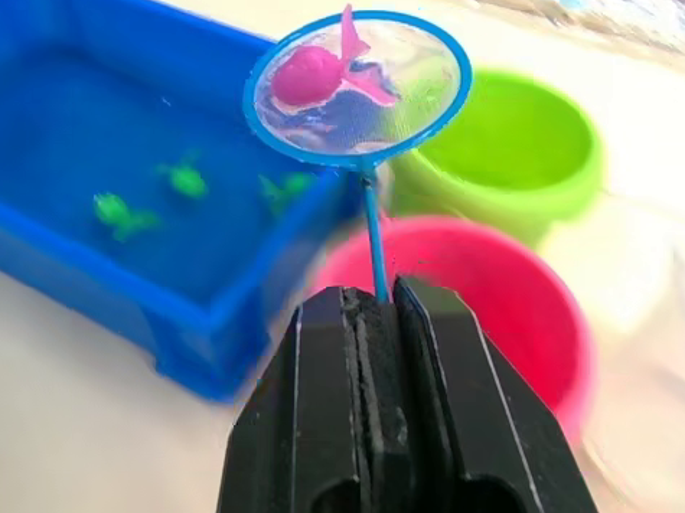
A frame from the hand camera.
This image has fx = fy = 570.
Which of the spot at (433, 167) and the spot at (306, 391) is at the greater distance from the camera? Probably the spot at (433, 167).
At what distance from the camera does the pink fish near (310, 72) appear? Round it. The pink fish near (310, 72) sits about 19 cm away.
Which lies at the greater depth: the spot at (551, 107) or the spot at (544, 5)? Farther: the spot at (544, 5)
